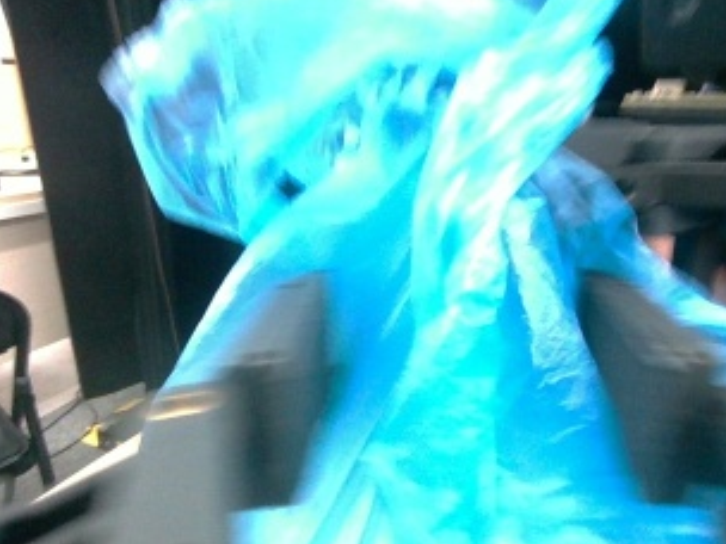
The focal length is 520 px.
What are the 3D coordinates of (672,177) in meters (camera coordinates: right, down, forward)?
(0.068, -0.021, 0.109)

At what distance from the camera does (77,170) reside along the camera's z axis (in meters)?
1.449

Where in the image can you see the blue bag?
(435, 230)

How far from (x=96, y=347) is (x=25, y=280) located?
0.985 feet

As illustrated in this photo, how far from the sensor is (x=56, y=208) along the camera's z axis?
1438 mm

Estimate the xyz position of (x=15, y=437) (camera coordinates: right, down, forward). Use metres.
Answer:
(-0.672, 0.323, 1.053)

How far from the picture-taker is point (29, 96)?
4.364ft

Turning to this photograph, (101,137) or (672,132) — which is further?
(101,137)

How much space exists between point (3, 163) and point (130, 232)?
668 mm

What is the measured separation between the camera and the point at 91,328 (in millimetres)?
1611

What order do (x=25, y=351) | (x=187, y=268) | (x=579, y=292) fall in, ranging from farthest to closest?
1. (x=187, y=268)
2. (x=25, y=351)
3. (x=579, y=292)

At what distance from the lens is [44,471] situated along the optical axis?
1.092 metres

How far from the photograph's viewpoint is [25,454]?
3.418 ft

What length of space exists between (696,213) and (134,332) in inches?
71.00

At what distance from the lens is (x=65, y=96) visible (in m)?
1.385

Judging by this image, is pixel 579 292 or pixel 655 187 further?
pixel 655 187

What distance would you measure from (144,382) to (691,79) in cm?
190.2

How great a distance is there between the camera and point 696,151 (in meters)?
0.110
